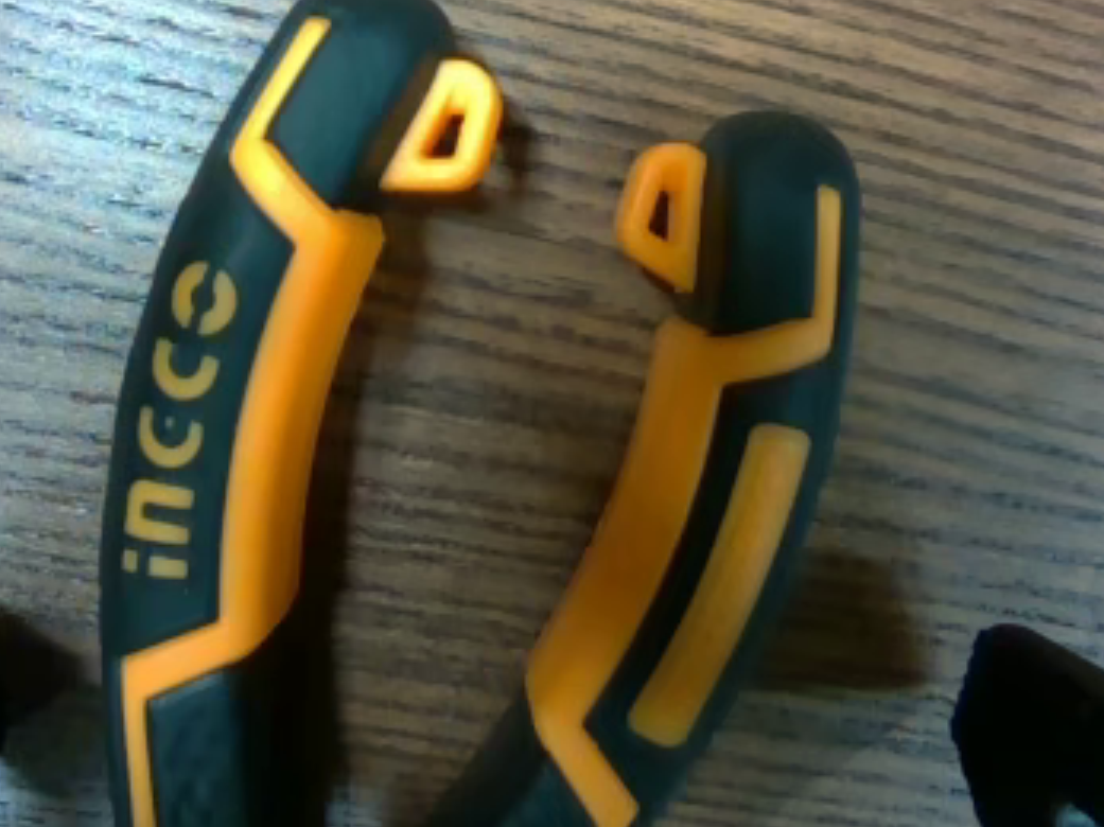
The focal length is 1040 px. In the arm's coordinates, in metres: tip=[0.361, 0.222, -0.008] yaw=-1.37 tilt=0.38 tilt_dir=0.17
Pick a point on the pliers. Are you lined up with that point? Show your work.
Pliers: pixel (367, 112)
Where the gripper would land: (473, 672)
Gap right in the image ≈ -0.008 m
Gap up in the image ≈ 0.050 m
Image right, in the arm's axes = (cos(yaw), sin(yaw)) = (cos(-1.37), sin(-1.37)) = (0.199, -0.980)
Image up, in the arm's axes = (-sin(yaw), cos(yaw)) = (0.980, 0.199)
Move = gap right × image right + gap up × image up = -0.008 × (0.199, -0.980) + 0.050 × (0.980, 0.199) = (0.047, 0.018) m
Goal = tip + move = (0.361, 0.222) + (0.047, 0.018) = (0.408, 0.240) m
Length of the move = √(0.047² + 0.018²) = 0.050 m
Lined up (within 0.02 m)? 0.050 ≥ 0.02, so no
